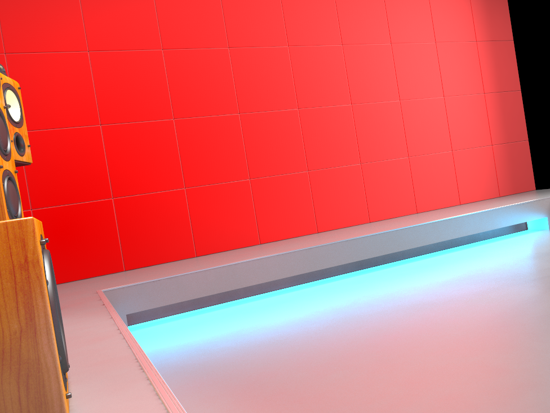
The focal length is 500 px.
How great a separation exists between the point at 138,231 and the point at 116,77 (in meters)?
1.07

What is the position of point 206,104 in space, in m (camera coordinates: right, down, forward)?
(-0.50, -0.75, 3.68)

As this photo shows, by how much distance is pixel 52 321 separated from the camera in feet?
2.82

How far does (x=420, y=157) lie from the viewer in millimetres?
4421

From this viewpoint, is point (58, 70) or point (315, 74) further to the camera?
point (315, 74)

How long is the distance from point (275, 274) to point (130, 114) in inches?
59.9

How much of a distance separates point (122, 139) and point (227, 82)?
0.89m

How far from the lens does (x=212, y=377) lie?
1734 millimetres

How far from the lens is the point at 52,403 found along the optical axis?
2.67 feet

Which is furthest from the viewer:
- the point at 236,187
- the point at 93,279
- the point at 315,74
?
the point at 315,74

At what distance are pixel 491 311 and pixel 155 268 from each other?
2.09 meters

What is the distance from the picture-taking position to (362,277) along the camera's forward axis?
123 inches

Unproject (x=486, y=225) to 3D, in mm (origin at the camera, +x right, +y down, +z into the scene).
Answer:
(1537, 142, 3628)

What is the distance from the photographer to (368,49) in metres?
4.26

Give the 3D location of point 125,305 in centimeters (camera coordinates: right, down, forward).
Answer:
(-78, 52, 262)

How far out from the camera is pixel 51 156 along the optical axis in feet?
10.7

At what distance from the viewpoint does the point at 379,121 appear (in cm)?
427

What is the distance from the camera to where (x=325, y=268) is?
310cm

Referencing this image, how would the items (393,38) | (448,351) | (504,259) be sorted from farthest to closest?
(393,38) → (504,259) → (448,351)

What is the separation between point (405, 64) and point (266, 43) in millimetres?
1326

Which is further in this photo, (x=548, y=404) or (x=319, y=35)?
(x=319, y=35)

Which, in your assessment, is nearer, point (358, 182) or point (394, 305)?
point (394, 305)

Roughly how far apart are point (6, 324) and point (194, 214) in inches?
111
